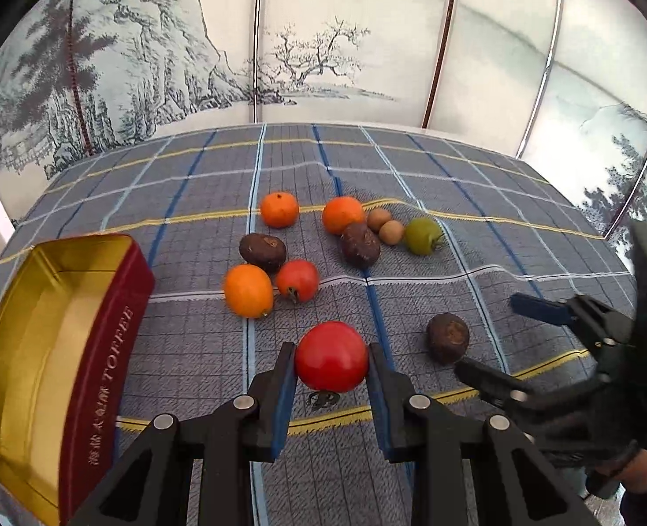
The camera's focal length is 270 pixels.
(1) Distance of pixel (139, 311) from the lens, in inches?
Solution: It's roughly 7.3 inches from the lens.
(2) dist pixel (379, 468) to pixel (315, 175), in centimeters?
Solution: About 33.2 centimeters.
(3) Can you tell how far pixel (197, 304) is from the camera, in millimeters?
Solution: 204 millimeters, roughly.
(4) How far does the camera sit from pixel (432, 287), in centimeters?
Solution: I'd estimate 23.5 centimeters.
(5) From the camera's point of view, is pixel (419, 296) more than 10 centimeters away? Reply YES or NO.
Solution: YES
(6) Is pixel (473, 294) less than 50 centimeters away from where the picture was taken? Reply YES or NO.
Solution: YES
